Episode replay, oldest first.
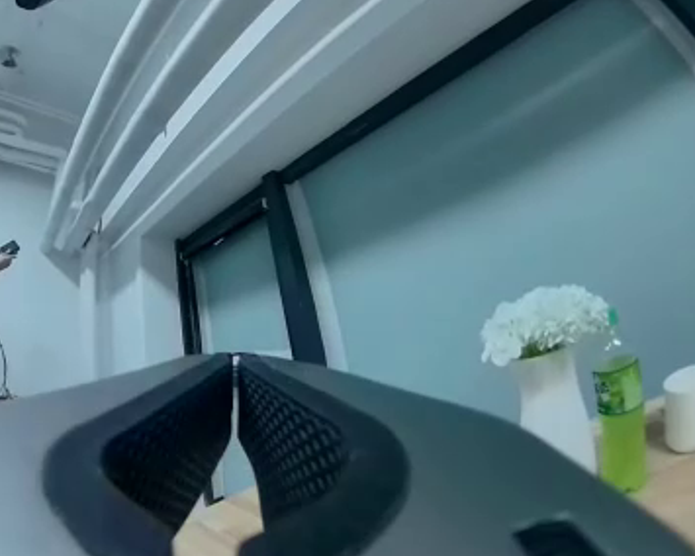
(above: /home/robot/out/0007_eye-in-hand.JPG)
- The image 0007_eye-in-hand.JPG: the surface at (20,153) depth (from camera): 1193 millimeters
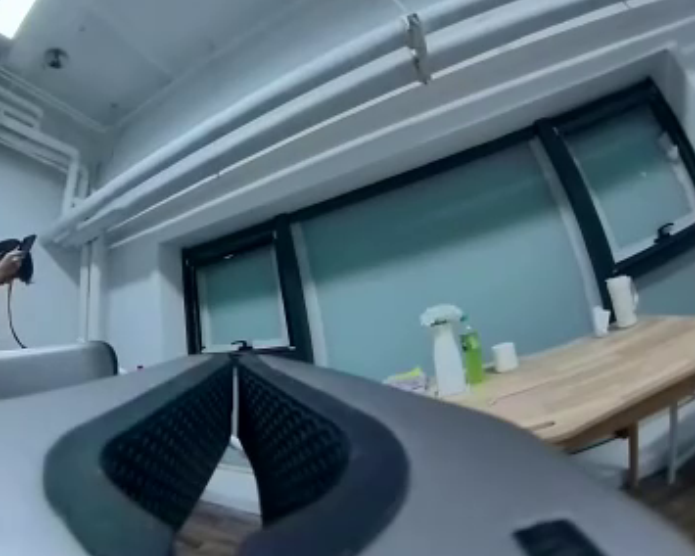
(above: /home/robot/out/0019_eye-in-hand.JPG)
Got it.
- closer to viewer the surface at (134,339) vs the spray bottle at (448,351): The spray bottle at (448,351)
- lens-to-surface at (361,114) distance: 1397 millimeters
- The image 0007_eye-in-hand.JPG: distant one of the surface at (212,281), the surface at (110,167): The surface at (212,281)
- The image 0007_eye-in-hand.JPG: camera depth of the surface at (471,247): 967 millimeters
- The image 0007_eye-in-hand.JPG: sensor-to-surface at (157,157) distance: 1140 millimeters
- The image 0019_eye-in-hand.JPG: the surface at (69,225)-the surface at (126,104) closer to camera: The surface at (69,225)
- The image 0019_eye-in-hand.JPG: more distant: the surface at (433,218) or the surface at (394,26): The surface at (433,218)
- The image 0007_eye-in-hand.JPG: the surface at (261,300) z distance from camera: 1366 millimeters
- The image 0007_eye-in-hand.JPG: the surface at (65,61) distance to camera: 1150 millimeters
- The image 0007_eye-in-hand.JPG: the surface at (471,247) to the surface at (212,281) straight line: 1300 millimeters
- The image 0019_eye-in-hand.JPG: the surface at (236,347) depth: 1907 millimeters
